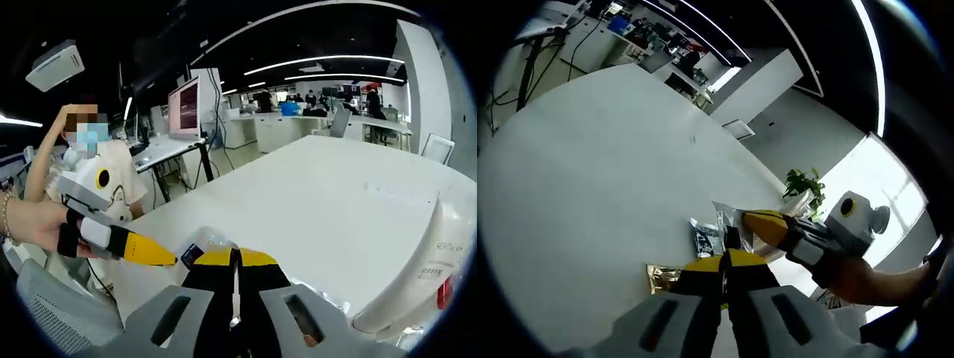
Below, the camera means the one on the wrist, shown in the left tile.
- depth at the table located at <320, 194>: 355 mm
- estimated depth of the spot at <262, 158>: 662 mm
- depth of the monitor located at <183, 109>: 584 mm
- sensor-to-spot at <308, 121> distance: 2322 mm
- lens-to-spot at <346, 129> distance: 1419 mm
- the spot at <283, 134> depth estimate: 2476 mm
